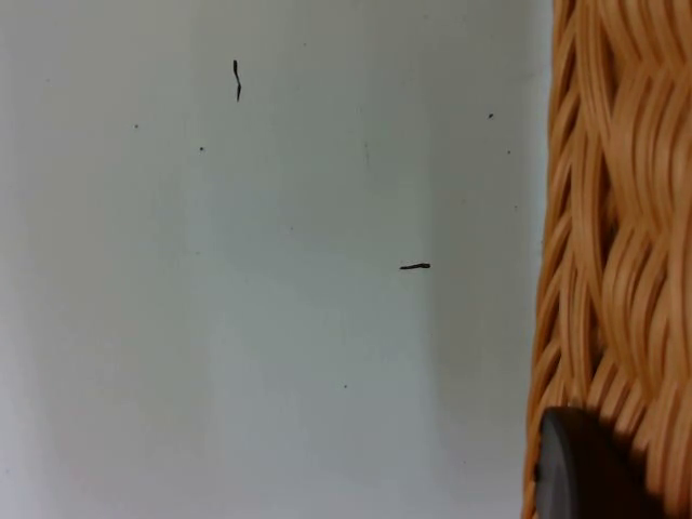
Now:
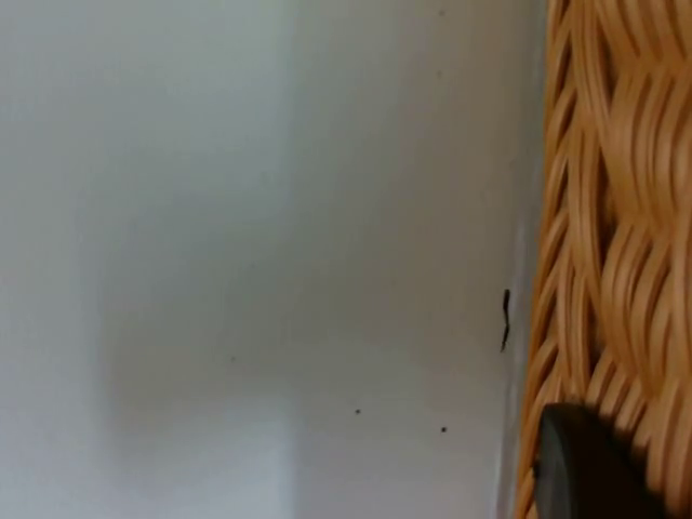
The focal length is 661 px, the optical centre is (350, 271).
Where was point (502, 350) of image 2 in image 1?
[236, 99]
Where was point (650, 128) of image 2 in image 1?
moved
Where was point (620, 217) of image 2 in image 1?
moved
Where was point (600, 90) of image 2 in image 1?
moved
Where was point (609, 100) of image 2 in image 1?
moved
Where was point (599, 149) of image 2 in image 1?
moved
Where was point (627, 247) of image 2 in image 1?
moved
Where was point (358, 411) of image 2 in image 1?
[138, 127]
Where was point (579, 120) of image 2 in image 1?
moved
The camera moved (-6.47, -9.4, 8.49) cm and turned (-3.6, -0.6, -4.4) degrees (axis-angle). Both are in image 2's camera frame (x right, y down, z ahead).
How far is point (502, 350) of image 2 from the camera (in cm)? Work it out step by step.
Match in image 1: (236, 99)
Lens distortion: small
Corrected for the turn = (236, 99) rotated by (3.6, 0.6, 4.4) degrees = (256, 46)
Shift in y = 46 - 350 = -304 px
Pixels from centre = 46 - 271 = -225 px
Depth = (focal length * move down - pixels from centre * move ahead) / shift = (661 * (-9.4) - (-225) * 8.49) / (-304) = (-6213.4 - (-1910.25)) / (-304) = -4303.15 / (-304) = 14.2 cm
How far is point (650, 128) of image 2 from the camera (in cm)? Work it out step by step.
Match in image 1: it moved, so can't triangulate
Estimated depth ~ 8.9 cm
